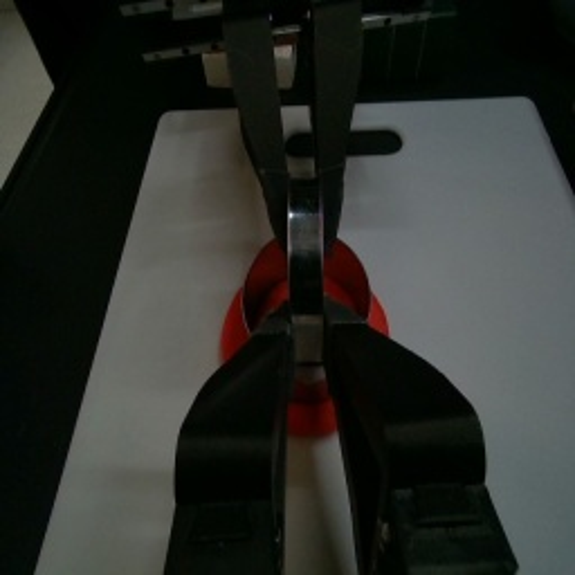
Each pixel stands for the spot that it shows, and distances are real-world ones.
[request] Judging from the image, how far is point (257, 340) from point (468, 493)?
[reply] 0.07 m.
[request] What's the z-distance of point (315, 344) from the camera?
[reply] 0.14 m.
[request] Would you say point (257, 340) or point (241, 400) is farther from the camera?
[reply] Point (257, 340).
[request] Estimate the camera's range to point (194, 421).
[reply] 0.08 m.
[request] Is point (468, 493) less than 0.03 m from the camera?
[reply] No.
